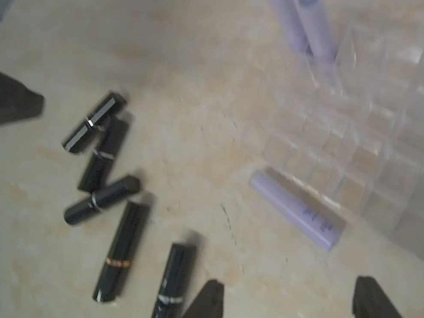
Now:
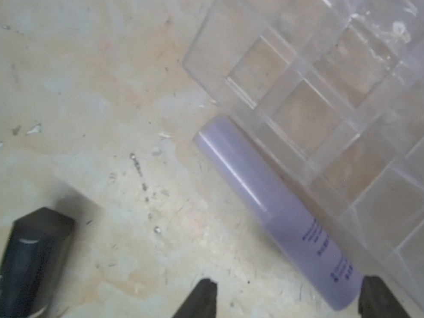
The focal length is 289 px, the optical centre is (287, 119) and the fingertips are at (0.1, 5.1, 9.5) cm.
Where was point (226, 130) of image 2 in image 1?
[262, 175]
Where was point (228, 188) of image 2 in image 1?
[268, 209]
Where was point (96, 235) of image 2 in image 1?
[205, 254]
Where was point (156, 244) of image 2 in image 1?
[236, 251]
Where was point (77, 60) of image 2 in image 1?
[195, 168]
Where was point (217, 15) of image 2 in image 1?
[253, 131]
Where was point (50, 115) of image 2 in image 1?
[183, 196]
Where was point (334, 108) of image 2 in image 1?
[310, 154]
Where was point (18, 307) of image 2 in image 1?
[174, 290]
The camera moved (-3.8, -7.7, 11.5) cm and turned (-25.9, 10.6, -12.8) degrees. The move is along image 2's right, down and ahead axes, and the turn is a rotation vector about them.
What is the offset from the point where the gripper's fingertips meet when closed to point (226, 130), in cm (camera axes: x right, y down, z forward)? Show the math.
In image 1: (262, 175)
Lens distortion: small
Without the rotation = (262, 175) rotated by (25.9, -10.6, 12.8) degrees = (208, 28)
Disparity in y = 28 - 130 = -102 px
Pixels from centre = 28 - 119 = -91 px
Depth = (focal length * move down - pixels from centre * move ahead) / disparity = (289 * (-7.7) - (-91) * 11.5) / (-102) = (-2225.3 - (-1046.5)) / (-102) = -1178.8 / (-102) = 11.6 cm
Right of the camera = (x - centre x) * depth / focal length = (226 - 287) * 11.6 / 289 = -2.4 cm
Down from the camera = (y - centre y) * depth / focal length = (130 - 119) * 11.6 / 289 = 0.4 cm
From the fingertips = (right, down, depth) - fingertips = (-2.4, 0.4, 11.6) - (0.1, 5.1, 9.5) = (-2.5, -4.7, 2.1) cm
Between the fingers? no
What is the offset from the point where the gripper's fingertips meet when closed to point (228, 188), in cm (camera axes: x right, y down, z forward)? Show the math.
In image 1: (268, 209)
Lens distortion: small
Without the rotation = (268, 209) rotated by (25.9, -10.6, 12.8) degrees = (209, 64)
Disparity in y = 64 - 188 = -124 px
Pixels from centre = 64 - 119 = -55 px
Depth = (focal length * move down - pixels from centre * move ahead) / disparity = (289 * (-7.7) - (-55) * 11.5) / (-124) = (-2225.3 - (-632.5)) / (-124) = -1592.8 / (-124) = 12.8 cm
Right of the camera ~ -2.7 cm
Down from the camera ~ 2.9 cm
From the fingertips = (right, down, depth) - fingertips = (-2.7, 2.9, 12.8) - (0.1, 5.1, 9.5) = (-2.8, -2.2, 3.3) cm
Between the fingers? no
